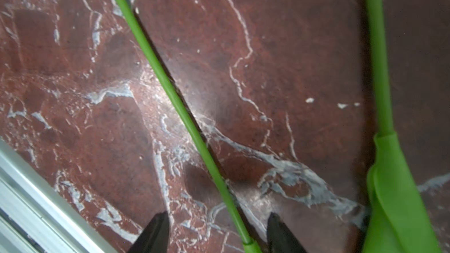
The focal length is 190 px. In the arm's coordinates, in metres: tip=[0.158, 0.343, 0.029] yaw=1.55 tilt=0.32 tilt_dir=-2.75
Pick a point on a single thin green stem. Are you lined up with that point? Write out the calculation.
Single thin green stem: pixel (171, 87)
Going straight down, the gripper lands at: (220, 197)
Offset right in the image ≈ -0.027 m
Offset up in the image ≈ 0.061 m
Image right, in the arm's axes = (cos(yaw), sin(yaw)) = (cos(1.55), sin(1.55)) = (0.021, 1.000)
Image up, in the arm's axes = (-sin(yaw), cos(yaw)) = (-1.000, 0.021)
Move = offset right × image right + offset up × image up = -0.027 × (0.021, 1.000) + 0.061 × (-1.000, 0.021) = (-0.062, -0.026) m
Target = tip + move = (0.158, 0.343) + (-0.062, -0.026) = (0.096, 0.317) m
Length of the move = √((-0.062)² + (-0.026)²) = 0.067 m
Lined up (within 0.02 m)? 0.067 ≥ 0.02, so no
